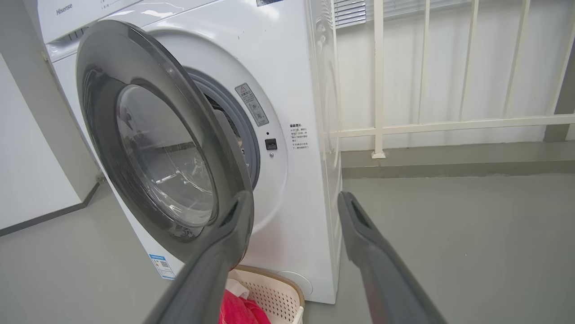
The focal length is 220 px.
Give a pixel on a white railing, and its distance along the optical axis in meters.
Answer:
(422,126), 1.137 meters

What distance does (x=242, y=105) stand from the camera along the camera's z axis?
0.40m

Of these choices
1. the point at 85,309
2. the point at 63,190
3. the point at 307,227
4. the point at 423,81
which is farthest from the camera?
the point at 63,190

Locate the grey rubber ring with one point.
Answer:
(251,143)

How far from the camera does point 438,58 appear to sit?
103.8cm

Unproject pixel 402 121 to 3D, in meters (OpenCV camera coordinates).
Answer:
(0.638, -0.332, 1.206)

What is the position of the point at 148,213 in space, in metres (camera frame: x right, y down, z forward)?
(-0.340, 0.078, 0.543)

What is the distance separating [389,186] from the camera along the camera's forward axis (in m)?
1.10

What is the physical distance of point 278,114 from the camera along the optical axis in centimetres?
37.4

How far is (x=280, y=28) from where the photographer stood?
1.036 feet

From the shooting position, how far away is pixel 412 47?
105.1cm

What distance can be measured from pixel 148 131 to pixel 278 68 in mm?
324

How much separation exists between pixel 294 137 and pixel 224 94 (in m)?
0.15

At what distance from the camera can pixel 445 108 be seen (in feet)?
3.67

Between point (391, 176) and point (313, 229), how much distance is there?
2.884 ft

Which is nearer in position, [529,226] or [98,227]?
[529,226]

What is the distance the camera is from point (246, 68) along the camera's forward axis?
13.90 inches

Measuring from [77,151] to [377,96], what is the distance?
1.95 meters

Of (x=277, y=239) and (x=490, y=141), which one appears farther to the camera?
(x=490, y=141)
